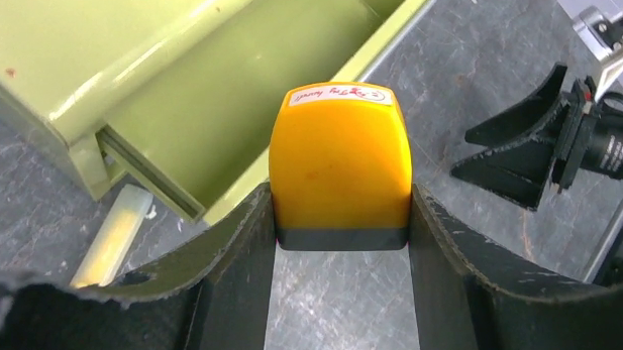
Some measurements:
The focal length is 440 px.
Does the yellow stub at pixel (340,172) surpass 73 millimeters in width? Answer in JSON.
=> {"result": false}
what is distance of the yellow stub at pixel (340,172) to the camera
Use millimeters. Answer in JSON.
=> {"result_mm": 125}
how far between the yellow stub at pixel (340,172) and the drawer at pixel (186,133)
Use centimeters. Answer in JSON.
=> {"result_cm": 19.6}
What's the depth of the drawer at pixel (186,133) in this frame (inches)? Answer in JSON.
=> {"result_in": 11.4}
